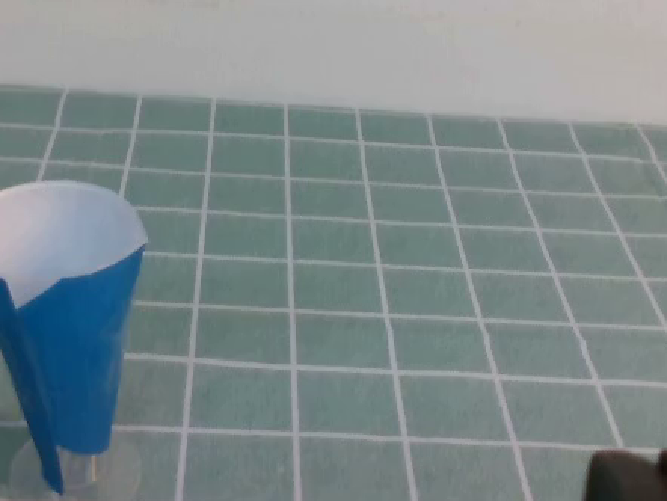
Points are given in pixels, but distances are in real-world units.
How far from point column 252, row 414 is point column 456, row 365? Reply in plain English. 4 inches
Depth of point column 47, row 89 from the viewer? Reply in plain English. Its depth is about 23 inches.
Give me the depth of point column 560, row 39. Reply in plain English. The depth is 24 inches.
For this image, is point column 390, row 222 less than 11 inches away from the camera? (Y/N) N
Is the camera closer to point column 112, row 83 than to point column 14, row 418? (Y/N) N
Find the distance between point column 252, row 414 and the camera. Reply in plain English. Somewhere near 16 inches.
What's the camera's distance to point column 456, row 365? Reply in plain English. The camera is 17 inches from point column 456, row 365.
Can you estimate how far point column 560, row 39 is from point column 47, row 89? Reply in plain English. Somewhere around 13 inches.
